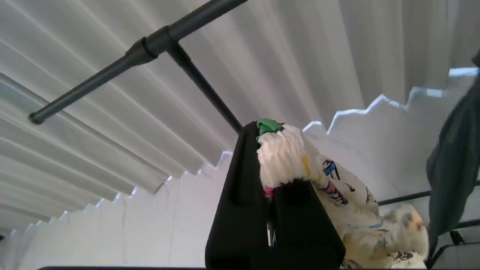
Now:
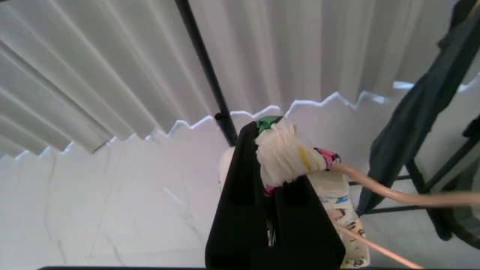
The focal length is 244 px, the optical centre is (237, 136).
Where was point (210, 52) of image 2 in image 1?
[241, 85]
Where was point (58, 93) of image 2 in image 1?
[118, 147]
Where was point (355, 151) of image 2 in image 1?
[416, 157]
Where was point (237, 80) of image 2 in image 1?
[272, 105]
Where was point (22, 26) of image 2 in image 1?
[85, 101]
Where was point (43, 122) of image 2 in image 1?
[111, 173]
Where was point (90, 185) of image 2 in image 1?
[156, 225]
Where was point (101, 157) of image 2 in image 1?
[162, 197]
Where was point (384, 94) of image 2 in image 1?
[439, 86]
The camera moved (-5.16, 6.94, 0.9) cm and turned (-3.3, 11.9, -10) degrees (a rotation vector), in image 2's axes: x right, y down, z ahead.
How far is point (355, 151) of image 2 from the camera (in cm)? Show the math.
Same point in image 1: (416, 157)
Lens distortion: small
Corrected for the turn = (416, 157) rotated by (3.3, -11.9, 10) degrees = (343, 164)
Shift in y = 164 - 151 = 13 px
Pixels from centre = 164 - 136 = 28 px
Depth = (focal length * move down - pixels from centre * move ahead) / shift = (244 * 6.94 - 28 * 0.9) / 13 = (1693.36 - 25.2) / 13 = 1668.16 / 13 = 128.3 cm
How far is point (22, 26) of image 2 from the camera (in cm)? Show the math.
Same point in image 1: (85, 101)
Lens distortion: small
Corrected for the turn = (85, 101) rotated by (3.3, -11.9, 10) degrees = (12, 43)
Shift in y = 43 - 26 = 17 px
Pixels from centre = 43 - 136 = -93 px
Depth = (focal length * move down - pixels from centre * move ahead) / shift = (244 * 6.94 - (-93) * 0.9) / 17 = (1693.36 - (-83.7)) / 17 = 1777.06 / 17 = 104.5 cm
